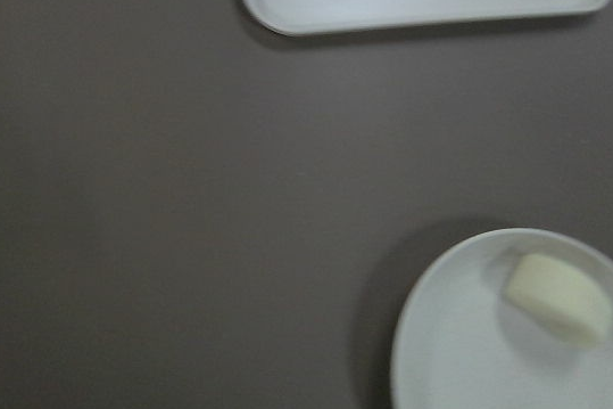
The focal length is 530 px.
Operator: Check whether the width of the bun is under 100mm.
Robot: Yes
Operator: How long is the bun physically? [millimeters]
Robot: 71
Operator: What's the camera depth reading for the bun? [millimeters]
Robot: 341
